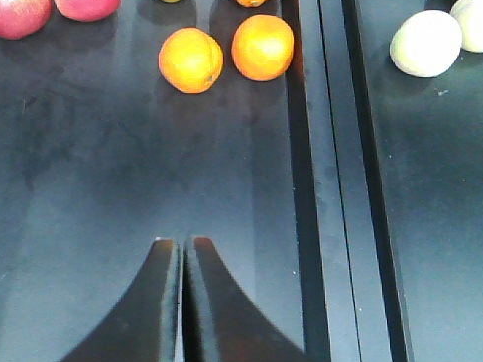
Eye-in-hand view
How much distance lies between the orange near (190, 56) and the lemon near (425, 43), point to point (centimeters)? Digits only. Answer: 27.2
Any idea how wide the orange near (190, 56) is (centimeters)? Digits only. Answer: 7.2
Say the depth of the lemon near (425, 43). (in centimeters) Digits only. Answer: 57.3
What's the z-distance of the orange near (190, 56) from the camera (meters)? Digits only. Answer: 0.546
